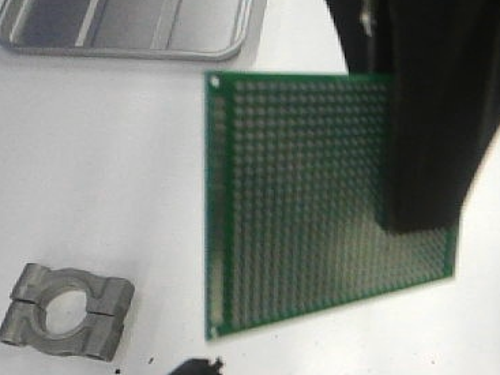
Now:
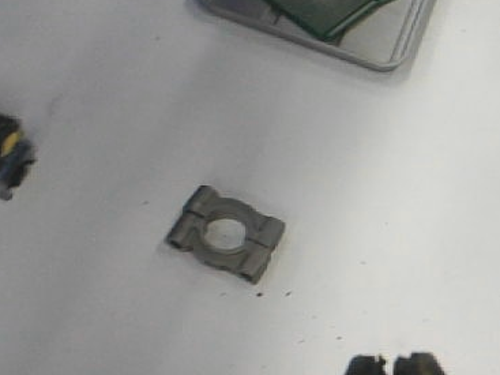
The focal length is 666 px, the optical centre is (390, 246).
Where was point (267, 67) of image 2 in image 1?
[92, 97]
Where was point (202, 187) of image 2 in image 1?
[28, 266]
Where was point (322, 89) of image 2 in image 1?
[158, 104]
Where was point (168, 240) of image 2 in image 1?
[0, 340]
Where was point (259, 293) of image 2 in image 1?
[117, 370]
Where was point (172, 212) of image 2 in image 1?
[5, 302]
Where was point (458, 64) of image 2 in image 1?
[313, 25]
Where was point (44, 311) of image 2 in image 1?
out of view
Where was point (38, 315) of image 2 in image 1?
out of view
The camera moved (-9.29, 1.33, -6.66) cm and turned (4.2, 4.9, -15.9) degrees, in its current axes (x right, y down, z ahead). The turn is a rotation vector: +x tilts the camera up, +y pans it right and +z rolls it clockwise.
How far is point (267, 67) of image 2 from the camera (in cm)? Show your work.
Same point in image 1: (92, 97)
Lens distortion: small
Corrected for the turn = (92, 97) rotated by (-4.2, -4.9, 15.9) degrees = (75, 57)
Disparity in x = 75 - 267 = -192 px
Pixels from centre = 75 - 390 = -315 px
Depth = (focal length · move right - pixels from centre · move ahead) / disparity = (666 · (-9.29) - (-315) · (-6.66)) / (-192) = (-6187.14 - 2097.9) / (-192) = -8285.04 / (-192) = 43.2 cm
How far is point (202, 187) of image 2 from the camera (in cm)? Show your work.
Same point in image 1: (28, 266)
Lens distortion: small
Corrected for the turn = (28, 266) rotated by (-4.2, -4.9, 15.9) degrees = (-47, 203)
Disparity in x = -47 - 202 = -249 px
Pixels from centre = -47 - 390 = -437 px
Depth = (focal length · move right - pixels from centre · move ahead) / disparity = (666 · (-9.29) - (-437) · (-6.66)) / (-249) = (-6187.14 - 2910.42) / (-249) = -9097.56 / (-249) = 36.5 cm
